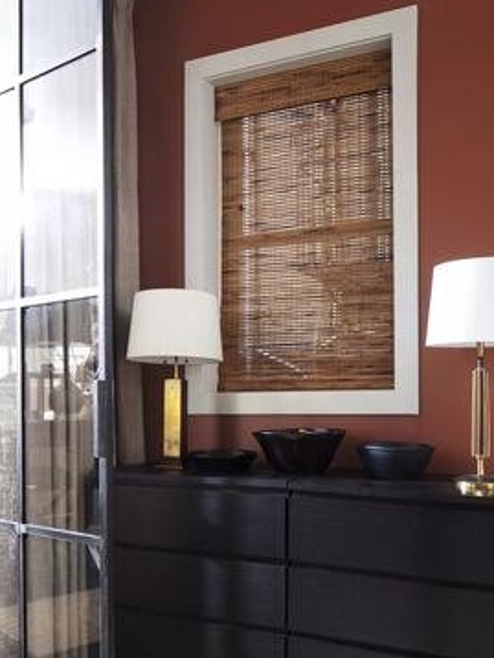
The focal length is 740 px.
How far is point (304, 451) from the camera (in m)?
2.438
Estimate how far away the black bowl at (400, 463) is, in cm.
227.3
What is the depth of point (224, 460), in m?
2.548
